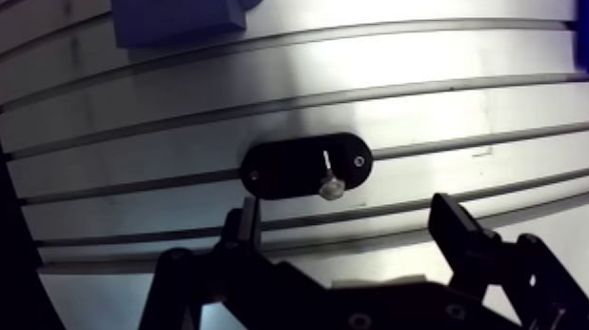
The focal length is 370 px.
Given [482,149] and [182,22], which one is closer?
[182,22]

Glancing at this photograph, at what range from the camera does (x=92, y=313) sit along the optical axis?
0.329 m

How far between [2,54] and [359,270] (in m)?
0.403

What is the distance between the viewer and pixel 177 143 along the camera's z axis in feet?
0.947

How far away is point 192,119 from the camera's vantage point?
0.944 feet

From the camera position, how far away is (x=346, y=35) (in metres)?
0.270

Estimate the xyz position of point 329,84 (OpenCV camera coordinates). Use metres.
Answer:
(0.027, -0.061, 0.275)

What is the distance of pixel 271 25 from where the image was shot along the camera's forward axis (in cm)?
26.1

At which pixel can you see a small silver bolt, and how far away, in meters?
(329, 175), 0.250 meters

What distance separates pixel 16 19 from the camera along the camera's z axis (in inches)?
9.88

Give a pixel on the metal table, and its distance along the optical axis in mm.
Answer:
(406, 106), 280 mm

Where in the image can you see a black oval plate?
[286,168]

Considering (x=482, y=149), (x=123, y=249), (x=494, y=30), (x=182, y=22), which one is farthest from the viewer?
(x=123, y=249)

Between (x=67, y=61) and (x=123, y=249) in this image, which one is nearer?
(x=67, y=61)

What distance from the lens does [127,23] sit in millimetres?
194

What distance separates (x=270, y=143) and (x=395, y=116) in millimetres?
101

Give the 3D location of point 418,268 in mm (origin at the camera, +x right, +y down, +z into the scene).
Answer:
(115, 95, 314)

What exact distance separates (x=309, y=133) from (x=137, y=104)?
0.142 m

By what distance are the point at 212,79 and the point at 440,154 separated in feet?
0.645

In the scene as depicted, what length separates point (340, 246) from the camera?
314 millimetres
